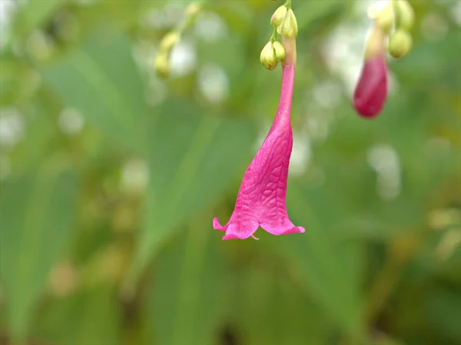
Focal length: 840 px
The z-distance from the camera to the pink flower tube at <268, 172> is 149 millimeters.
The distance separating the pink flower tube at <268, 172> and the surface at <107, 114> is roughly 75 millimeters.
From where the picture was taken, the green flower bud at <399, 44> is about 151 millimeters away.
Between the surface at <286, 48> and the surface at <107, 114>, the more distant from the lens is the surface at <107, 114>.
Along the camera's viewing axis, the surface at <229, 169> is 196 millimeters out.
